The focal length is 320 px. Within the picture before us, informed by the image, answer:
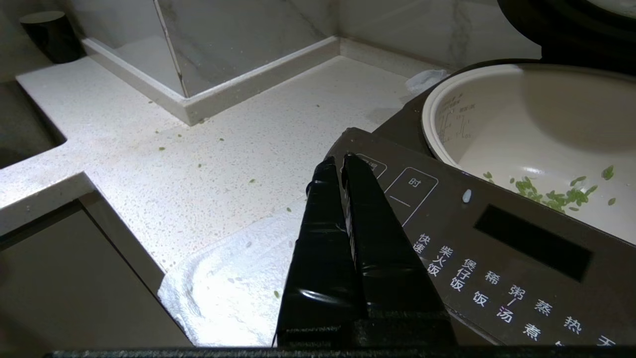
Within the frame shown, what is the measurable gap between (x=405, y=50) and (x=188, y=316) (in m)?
0.623

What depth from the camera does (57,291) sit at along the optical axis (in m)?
0.554

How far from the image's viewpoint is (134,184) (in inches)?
18.06

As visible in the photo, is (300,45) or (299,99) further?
(300,45)

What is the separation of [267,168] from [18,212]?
0.352m

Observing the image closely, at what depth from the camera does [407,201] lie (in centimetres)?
15.9

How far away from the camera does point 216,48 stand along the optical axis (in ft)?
1.785

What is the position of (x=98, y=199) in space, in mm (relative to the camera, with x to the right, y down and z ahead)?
(-366, 29, 525)

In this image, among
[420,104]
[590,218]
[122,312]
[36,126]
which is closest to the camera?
[420,104]

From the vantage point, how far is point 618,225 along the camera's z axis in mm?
299

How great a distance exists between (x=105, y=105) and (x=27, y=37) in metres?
0.422

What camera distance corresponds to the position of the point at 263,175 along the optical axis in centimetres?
46.3

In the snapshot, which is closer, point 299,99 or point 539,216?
point 539,216

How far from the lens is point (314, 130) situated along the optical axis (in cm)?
54.1

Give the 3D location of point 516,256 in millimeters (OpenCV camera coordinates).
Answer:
(82, 31, 133)

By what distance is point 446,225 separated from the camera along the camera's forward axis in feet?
0.480

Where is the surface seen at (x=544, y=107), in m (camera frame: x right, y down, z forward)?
(0.234, -0.077, 0.330)

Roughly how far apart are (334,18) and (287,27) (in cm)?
14.5

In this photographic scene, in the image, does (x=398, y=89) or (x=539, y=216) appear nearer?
(x=539, y=216)

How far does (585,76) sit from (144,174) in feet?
1.800

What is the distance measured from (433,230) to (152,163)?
0.468 meters

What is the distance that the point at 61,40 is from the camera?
0.739m

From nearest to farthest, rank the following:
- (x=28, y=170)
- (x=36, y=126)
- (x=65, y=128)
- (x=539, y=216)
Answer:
(x=539, y=216) → (x=28, y=170) → (x=65, y=128) → (x=36, y=126)
